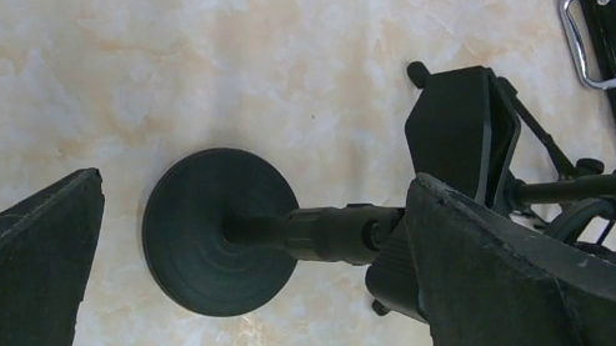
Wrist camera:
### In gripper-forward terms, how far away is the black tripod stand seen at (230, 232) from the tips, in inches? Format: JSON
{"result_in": 3.4}

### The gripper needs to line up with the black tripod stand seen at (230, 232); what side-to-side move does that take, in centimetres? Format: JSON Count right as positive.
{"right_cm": -1.2}

